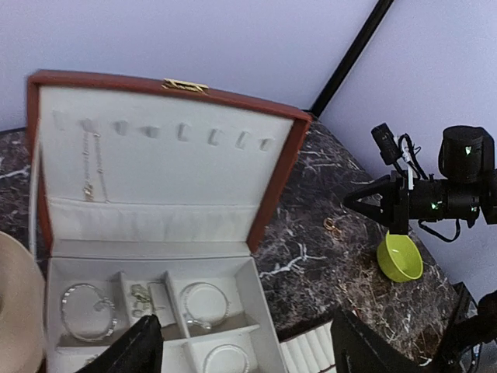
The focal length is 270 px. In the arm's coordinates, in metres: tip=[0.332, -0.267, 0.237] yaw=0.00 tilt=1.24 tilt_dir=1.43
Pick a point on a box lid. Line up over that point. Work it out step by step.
Box lid: pixel (189, 161)
Going straight down, the gripper lands at: (172, 372)
Error right in the picture: about -0.030 m, ignoring height (the point only appears right of the landing spot because of the viewpoint)
Error up in the picture: about 0.153 m
Picture right, in the arm's axes = (cos(yaw), sin(yaw)) = (cos(0.00), sin(0.00)) = (1.000, 0.000)
Picture up, in the arm's axes = (-sin(yaw), cos(yaw)) = (0.000, 1.000)
Move = error right * picture right + error up * picture up = -0.030 * (1.000, 0.000) + 0.153 * (0.000, 1.000) = (-0.030, 0.153) m
Target = tip + move = (0.332, -0.267) + (-0.030, 0.153) = (0.302, -0.114) m
Length of the move = sqrt((-0.030)^2 + 0.153^2) = 0.156 m
Lined up to begin with (within 0.02 m)? 0.156 >= 0.02, so no
